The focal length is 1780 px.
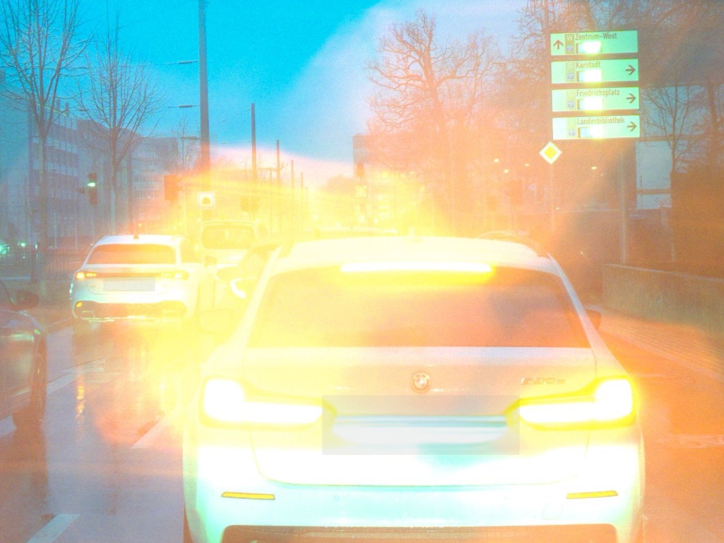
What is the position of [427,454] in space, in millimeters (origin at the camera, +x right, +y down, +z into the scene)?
(234, 651, 6365)

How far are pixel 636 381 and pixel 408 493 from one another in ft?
3.08

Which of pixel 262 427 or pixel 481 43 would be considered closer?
pixel 262 427

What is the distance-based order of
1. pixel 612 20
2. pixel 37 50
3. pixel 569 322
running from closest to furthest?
pixel 569 322 → pixel 37 50 → pixel 612 20

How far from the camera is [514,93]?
35907 millimetres

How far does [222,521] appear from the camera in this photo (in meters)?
6.39

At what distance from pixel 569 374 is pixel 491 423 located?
331 millimetres

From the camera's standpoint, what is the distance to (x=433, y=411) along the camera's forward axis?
251 inches

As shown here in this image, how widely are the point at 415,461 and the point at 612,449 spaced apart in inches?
27.9

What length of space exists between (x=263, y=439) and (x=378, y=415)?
1.37 feet

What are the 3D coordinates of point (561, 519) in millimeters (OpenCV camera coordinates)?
(711, 879, 6338)

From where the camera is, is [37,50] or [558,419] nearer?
[558,419]

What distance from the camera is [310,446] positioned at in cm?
631

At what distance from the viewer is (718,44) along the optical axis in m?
35.2

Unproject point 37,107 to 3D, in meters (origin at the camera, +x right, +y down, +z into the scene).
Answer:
(-6.23, -3.13, 34.16)

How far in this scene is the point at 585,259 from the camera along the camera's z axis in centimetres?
637

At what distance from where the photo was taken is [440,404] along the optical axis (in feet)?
20.8

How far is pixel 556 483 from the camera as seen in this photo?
6331 mm

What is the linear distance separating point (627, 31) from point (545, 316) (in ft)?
123

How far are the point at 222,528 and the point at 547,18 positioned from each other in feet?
99.1

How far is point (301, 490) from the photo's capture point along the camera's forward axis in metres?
6.34

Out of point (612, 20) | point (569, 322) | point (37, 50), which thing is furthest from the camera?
point (612, 20)

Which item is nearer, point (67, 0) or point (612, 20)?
point (67, 0)
